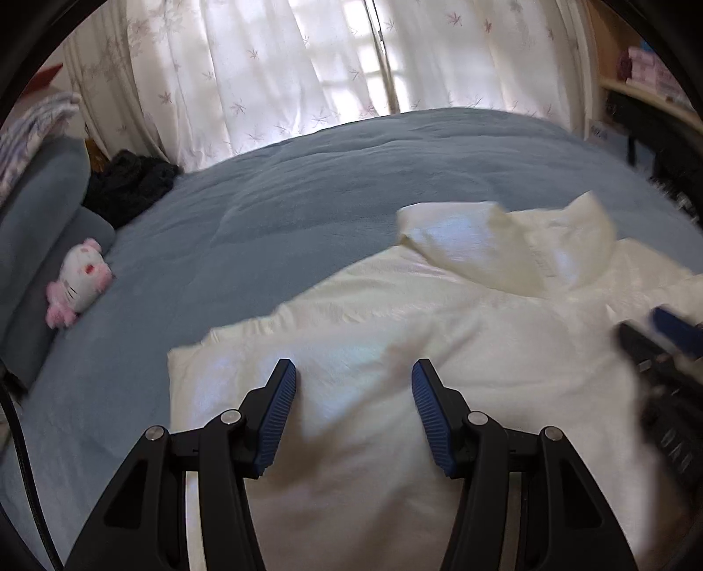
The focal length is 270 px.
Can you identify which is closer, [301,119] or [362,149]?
[362,149]

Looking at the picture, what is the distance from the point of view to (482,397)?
104 millimetres

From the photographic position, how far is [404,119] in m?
0.704

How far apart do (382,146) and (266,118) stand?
2.166 feet

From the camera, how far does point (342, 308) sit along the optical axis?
0.516ft

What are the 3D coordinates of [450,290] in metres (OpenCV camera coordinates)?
(0.056, -0.004, 0.146)

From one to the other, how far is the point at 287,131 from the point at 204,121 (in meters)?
0.373

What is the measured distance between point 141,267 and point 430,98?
3.444 feet

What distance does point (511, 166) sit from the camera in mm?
341

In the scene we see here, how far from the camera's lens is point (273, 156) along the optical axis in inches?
26.24

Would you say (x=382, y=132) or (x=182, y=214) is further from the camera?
(x=382, y=132)

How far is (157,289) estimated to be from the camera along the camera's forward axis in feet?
1.037

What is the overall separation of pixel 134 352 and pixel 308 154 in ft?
1.788

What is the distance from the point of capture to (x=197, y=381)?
0.141 meters

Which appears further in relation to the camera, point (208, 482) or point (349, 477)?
point (349, 477)

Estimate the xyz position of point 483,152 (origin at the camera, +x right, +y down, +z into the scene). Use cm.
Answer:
(23.8, -26.1, 39.3)

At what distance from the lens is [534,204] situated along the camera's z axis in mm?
262
